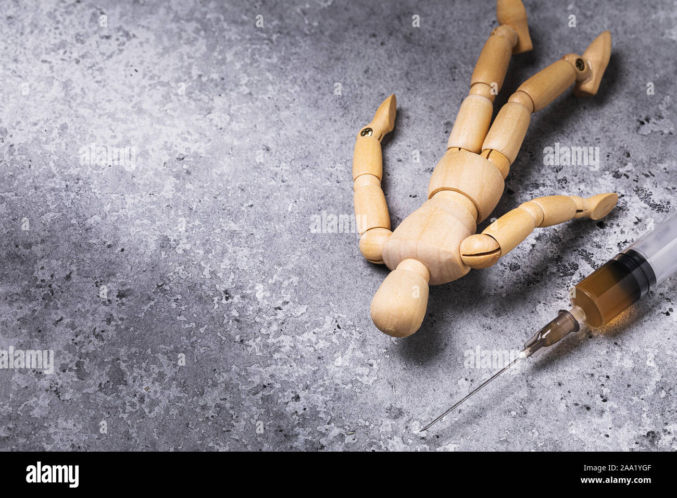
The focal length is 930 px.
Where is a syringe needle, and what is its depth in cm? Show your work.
Pixel: (474, 391)
Endpoints: (418, 431), (521, 356)
Span in pixels = √((521 - 418)² + (431 - 356)²) = 127 px
Real span ≈ 3.6 cm
Distance from the camera = focal length × real span / span in pixels = 930 × 3.6 / 127 = 26.4 cm
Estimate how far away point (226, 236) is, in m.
0.287
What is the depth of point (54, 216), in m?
0.287
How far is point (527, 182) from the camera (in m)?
0.296
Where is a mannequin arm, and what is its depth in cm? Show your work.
Pixel: (372, 183)
Endpoints: (369, 260), (384, 100)
Span in pixels = √((384 - 369)² + (260 - 100)²) = 161 px
Real span ≈ 4.9 cm
Distance from the camera = focal length × real span / span in pixels = 930 × 4.9 / 161 = 28.3 cm
